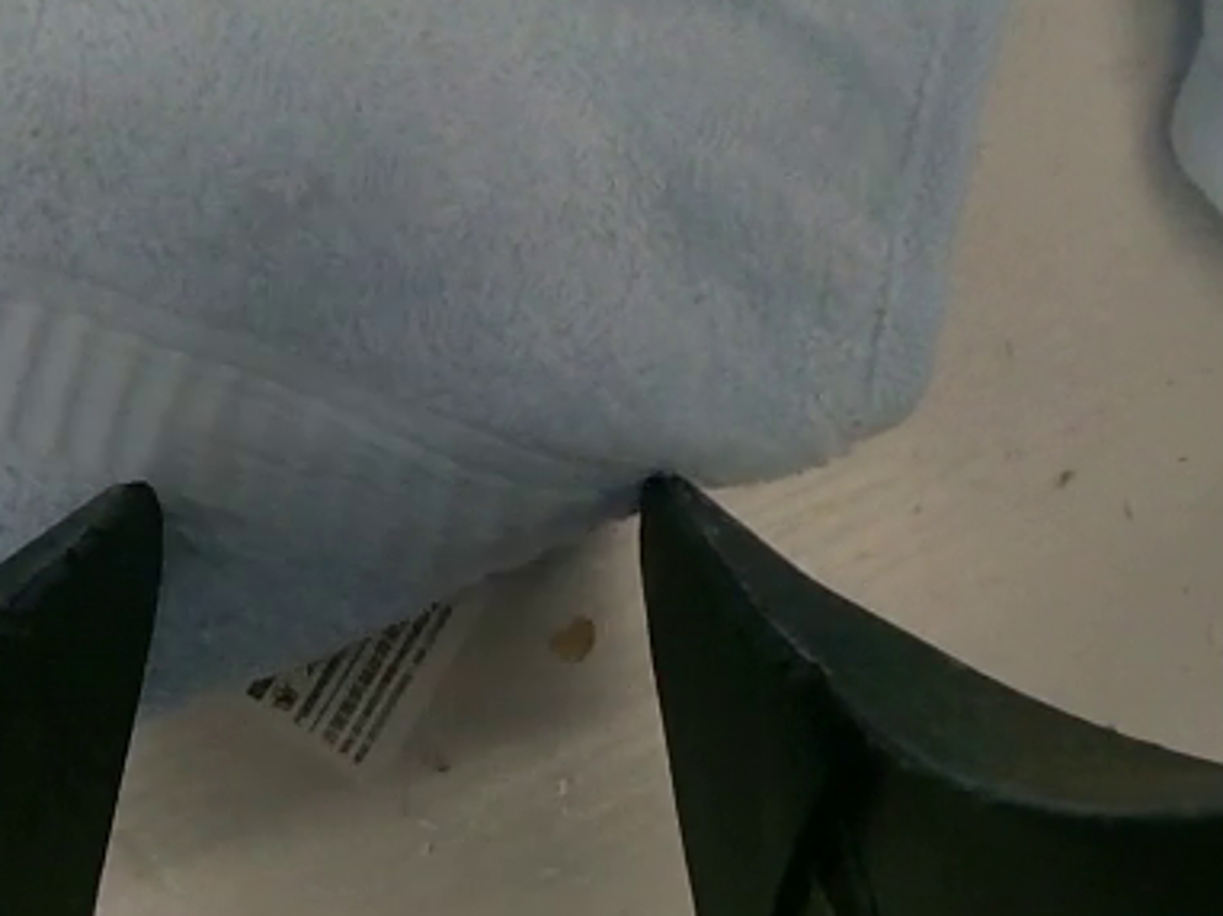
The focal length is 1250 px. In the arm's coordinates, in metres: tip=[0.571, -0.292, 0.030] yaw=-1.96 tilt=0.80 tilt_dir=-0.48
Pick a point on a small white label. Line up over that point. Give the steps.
Small white label: pixel (356, 703)
Going straight down, the gripper lands at: (401, 489)
Offset right in the picture ~ -0.005 m
Offset up in the picture ~ -0.029 m
Picture right, in the arm's axes = (cos(yaw), sin(yaw)) = (cos(-1.96), sin(-1.96)) = (-0.379, -0.925)
Picture up, in the arm's axes = (-sin(yaw), cos(yaw)) = (0.925, -0.379)
Move = offset right * picture right + offset up * picture up = -0.005 * (-0.379, -0.925) + (-0.029) * (0.925, -0.379) = (-0.025, 0.016) m
New position = tip + move = (0.571, -0.292) + (-0.025, 0.016) = (0.546, -0.276) m
Distance to move = sqrt((-0.025)**2 + 0.016**2) = 0.030 m
Lined up before the move (within 0.02 m)? 0.030 >= 0.02, so no
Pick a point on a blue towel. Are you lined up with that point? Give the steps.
Blue towel: pixel (312, 20)
Going straight down, the gripper lands at: (401, 489)
Offset right in the picture ~ -0.011 m
Offset up in the picture ~ 0.056 m
Picture right, in the arm's axes = (cos(yaw), sin(yaw)) = (cos(-1.96), sin(-1.96)) = (-0.379, -0.925)
Picture up, in the arm's axes = (-sin(yaw), cos(yaw)) = (0.925, -0.379)
Move = offset right * picture right + offset up * picture up = -0.011 * (-0.379, -0.925) + 0.056 * (0.925, -0.379) = (0.056, -0.011) m
New position = tip + move = (0.571, -0.292) + (0.056, -0.011) = (0.627, -0.303) m
Distance to move = sqrt(0.056**2 + (-0.011)**2) = 0.057 m
Lined up (within 0.02 m)? 0.057 >= 0.02, so no
